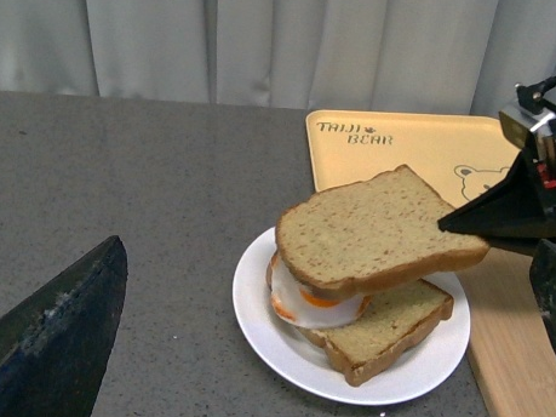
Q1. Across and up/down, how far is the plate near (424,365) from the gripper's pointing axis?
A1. 9.7 centimetres to the right, 24.1 centimetres down

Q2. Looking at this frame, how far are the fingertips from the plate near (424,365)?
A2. ~30.4 centimetres

